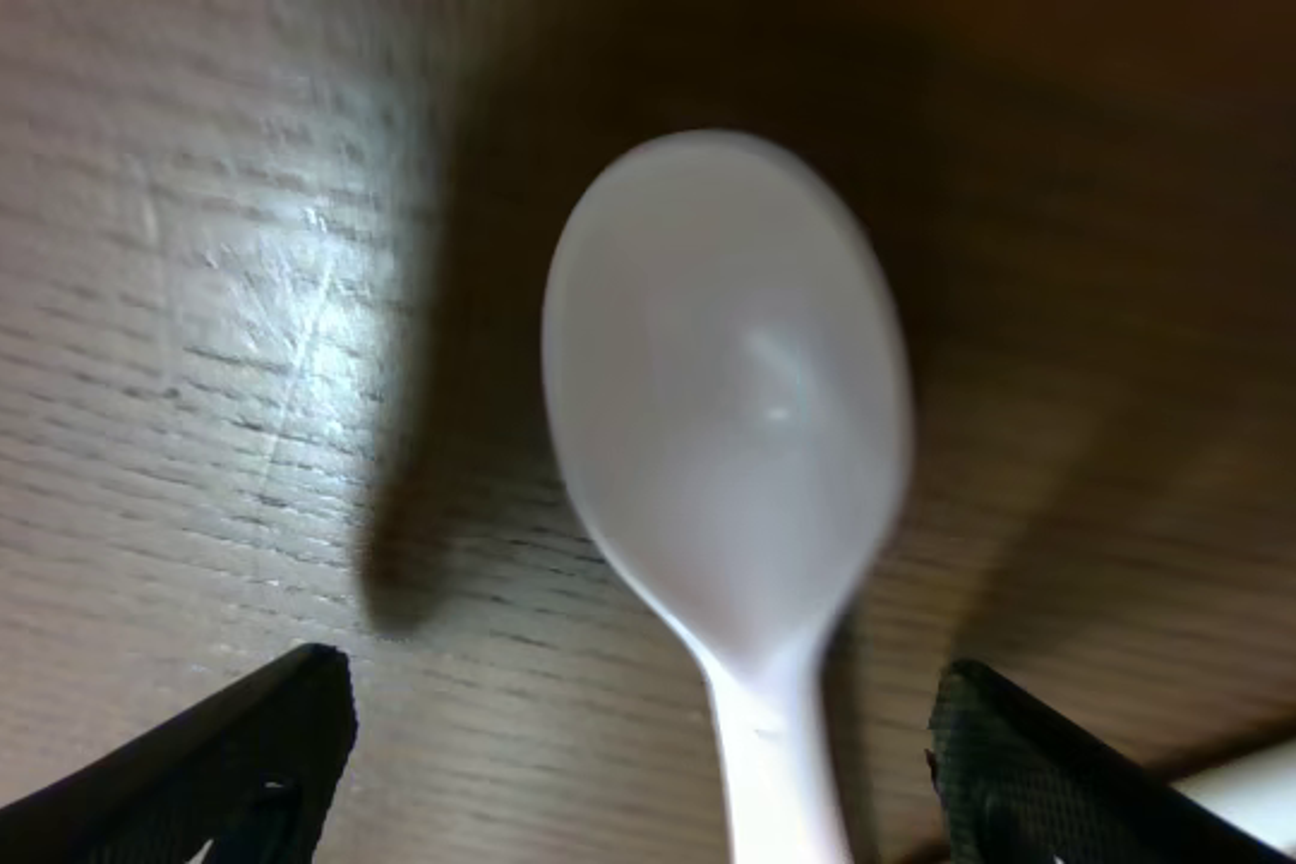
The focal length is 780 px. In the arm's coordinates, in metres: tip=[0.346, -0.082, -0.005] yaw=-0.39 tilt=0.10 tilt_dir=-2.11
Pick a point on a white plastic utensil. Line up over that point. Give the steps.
White plastic utensil: at (726, 375)
Going straight down, the gripper lands at: (636, 660)
Offset right in the image ≈ 0.009 m
Offset up in the image ≈ 0.045 m
Image right, in the arm's axes = (cos(yaw), sin(yaw)) = (cos(-0.39), sin(-0.39)) = (0.925, -0.380)
Image up, in the arm's axes = (-sin(yaw), cos(yaw)) = (0.380, 0.925)
Move = offset right × image right + offset up × image up = 0.009 × (0.925, -0.380) + 0.045 × (0.380, 0.925) = (0.025, 0.038) m
Target = tip + move = (0.346, -0.082) + (0.025, 0.038) = (0.371, -0.044) m
Distance to move = √(0.025² + 0.038²) = 0.045 m
Lined up before moving (within 0.02 m)? 0.045 ≥ 0.02, so no
